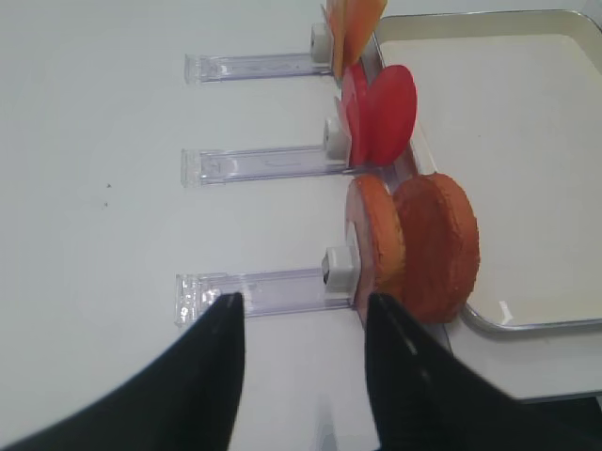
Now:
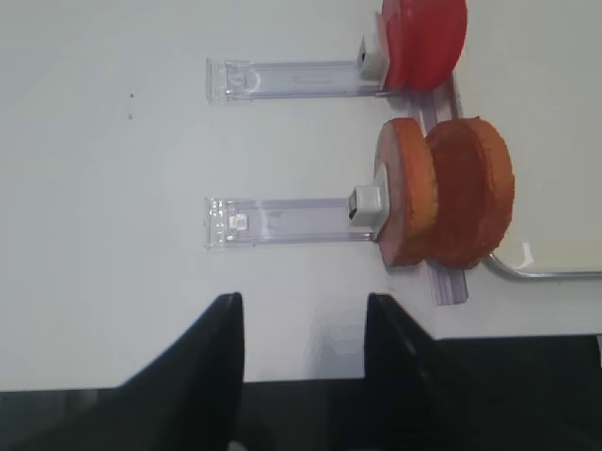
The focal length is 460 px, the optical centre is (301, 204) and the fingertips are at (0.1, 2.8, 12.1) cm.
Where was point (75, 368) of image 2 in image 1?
out of view
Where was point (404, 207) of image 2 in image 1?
[373, 252]
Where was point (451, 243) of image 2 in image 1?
[426, 295]
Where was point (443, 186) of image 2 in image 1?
[410, 238]
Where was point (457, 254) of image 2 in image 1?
[434, 305]
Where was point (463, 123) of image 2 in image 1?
[421, 177]
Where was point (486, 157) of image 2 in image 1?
[447, 201]
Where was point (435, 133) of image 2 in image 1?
[399, 193]
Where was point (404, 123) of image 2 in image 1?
[366, 178]
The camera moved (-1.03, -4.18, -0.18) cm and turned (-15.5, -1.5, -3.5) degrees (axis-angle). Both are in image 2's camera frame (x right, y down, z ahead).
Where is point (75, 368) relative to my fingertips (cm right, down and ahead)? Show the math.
In image 1: out of view, so can't triangulate
Depth: about 30.7 cm
Right of the camera: about -14.9 cm
Down from the camera: about 10.8 cm
Offset = (right, down, depth) - fingertips = (-14.9, 10.8, 30.7) - (0.1, 2.8, 12.1) = (-15.0, 8.0, 18.6) cm
Between the fingers? no
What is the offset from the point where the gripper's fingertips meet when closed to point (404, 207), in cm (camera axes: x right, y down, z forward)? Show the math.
In image 1: (373, 252)
Lens distortion: small
Corrected for the turn = (373, 252) rotated by (15.5, 1.5, 3.5) degrees = (387, 131)
Parallax in y = 131 - 207 = -76 px
Pixels from centre = 131 - 204 = -73 px
Depth = (focal length * move down - pixels from centre * move ahead) / parallax = (460 * (-4.18) - (-73) * (-0.18)) / (-76) = (-1922.8 - 13.14) / (-76) = -1935.94 / (-76) = 25.5 cm
Right of the camera = (x - centre x) * depth / focal length = (404 - 301) * 25.5 / 460 = 5.7 cm
Down from the camera = (y - centre y) * depth / focal length = (207 - 204) * 25.5 / 460 = 0.2 cm
Offset = (right, down, depth) - fingertips = (5.7, 0.2, 25.5) - (0.1, 2.8, 12.1) = (5.6, -2.6, 13.4) cm
Between the fingers? no
